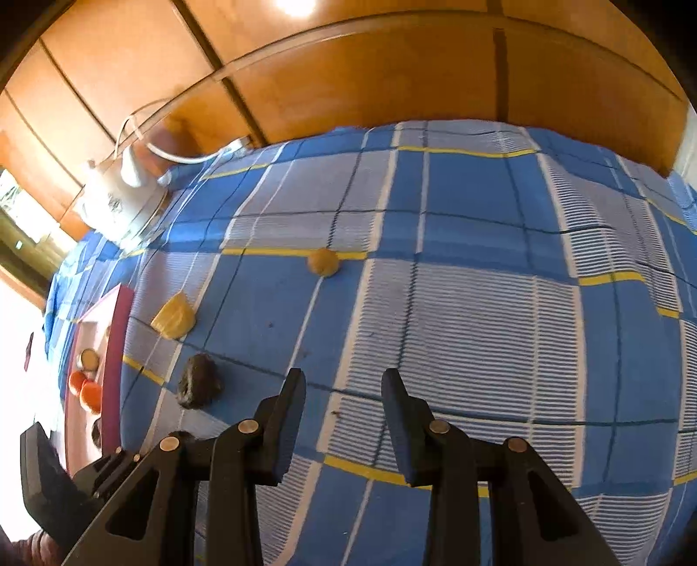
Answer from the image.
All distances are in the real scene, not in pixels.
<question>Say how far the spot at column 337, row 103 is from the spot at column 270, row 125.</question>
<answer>12.2 cm</answer>
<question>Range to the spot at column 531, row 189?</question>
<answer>19.3 cm</answer>
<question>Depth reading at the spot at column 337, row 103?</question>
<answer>30.7 cm</answer>
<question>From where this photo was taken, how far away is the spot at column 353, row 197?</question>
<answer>25.0 cm</answer>
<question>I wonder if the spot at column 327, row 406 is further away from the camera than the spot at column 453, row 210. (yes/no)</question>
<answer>no</answer>
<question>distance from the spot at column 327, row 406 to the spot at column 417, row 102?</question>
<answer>37.8 cm</answer>
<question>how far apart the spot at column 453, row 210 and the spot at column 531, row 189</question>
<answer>9.1 cm</answer>
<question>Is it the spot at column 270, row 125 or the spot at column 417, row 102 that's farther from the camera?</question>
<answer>the spot at column 270, row 125</answer>
